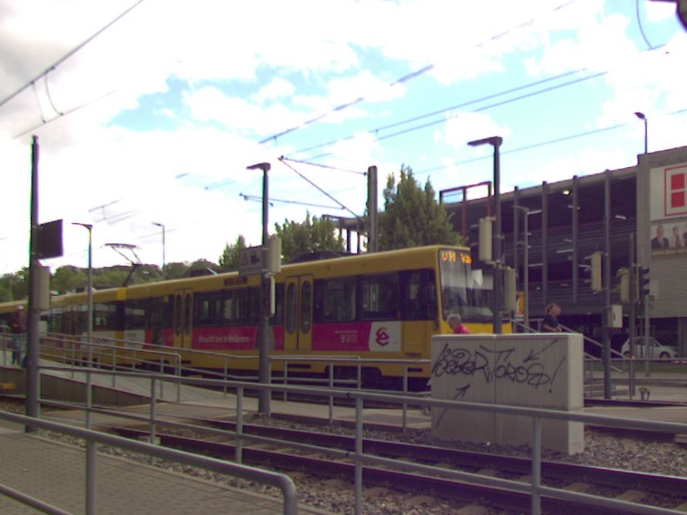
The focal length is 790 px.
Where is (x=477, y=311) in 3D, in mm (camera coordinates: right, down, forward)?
(3459, 1318, 19921)

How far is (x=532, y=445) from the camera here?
9074mm

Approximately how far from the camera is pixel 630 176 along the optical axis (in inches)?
1722

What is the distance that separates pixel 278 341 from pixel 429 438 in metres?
13.0

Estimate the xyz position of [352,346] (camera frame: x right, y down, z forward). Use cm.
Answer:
(25, 221, 2013)

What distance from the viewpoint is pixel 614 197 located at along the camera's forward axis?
1939 inches

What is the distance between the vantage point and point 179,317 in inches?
1113

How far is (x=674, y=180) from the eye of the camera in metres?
41.2

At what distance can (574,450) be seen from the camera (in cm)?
866

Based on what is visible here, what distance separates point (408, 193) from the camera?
4548cm

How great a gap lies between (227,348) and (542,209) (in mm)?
33485

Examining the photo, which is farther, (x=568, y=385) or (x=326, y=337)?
(x=326, y=337)

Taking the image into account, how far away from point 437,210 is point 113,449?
36054mm

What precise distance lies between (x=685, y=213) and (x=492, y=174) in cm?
3318

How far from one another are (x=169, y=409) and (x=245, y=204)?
1055 cm

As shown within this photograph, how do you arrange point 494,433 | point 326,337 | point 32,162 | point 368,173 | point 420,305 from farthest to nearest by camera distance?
point 368,173
point 326,337
point 420,305
point 32,162
point 494,433

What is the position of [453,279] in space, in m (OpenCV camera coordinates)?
(2.59, 0.50, 18.33)

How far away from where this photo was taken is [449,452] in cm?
955

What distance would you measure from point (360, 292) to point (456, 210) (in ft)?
119

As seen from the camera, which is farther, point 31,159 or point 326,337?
point 326,337

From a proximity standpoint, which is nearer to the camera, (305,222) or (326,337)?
(326,337)

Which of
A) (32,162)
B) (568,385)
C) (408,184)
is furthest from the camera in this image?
(408,184)

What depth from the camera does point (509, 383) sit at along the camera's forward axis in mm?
9402
